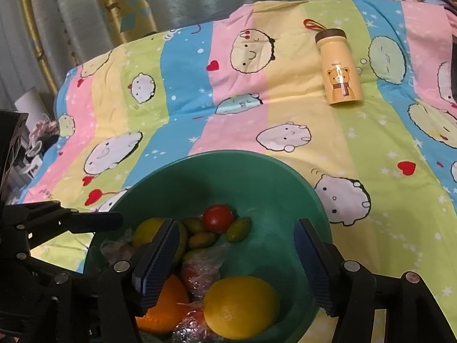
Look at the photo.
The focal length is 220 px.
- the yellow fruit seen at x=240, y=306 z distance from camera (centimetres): 13.0
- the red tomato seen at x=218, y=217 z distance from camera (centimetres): 23.0
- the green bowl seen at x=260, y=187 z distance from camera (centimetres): 21.4
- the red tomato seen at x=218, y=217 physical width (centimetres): 3.1
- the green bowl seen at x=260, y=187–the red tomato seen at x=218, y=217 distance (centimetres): 5.7
